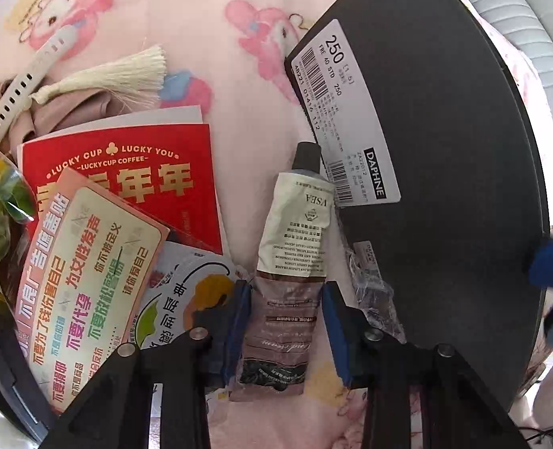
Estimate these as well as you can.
**Work out how far pixel <247, 80> is from pixel <228, 425>. Give it in centimeters. A rough figure will do. Answer in JSON.**
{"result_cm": 20}

**Pixel <295, 290> — depth? Give it in centimeters. A rough figure will do. Answer in JSON.**
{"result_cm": 11}

**Camera-wise, pixel <416, 364> or pixel <247, 80>, which is closer? Answer in JSON.**
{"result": "pixel <416, 364>"}

**Given pixel <228, 425> and pixel <108, 64>, return the one farther from the camera. Answer in JSON.**
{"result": "pixel <228, 425>"}

**How far away does pixel <189, 116> sit from the point where this was shot? Give it in centimeters. A rough figure will do. Answer in JSON.**
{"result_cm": 10}

**What's the camera depth reading for pixel <285, 356>? Give it in centimeters. A rough figure will do. Answer in JSON.**
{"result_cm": 11}

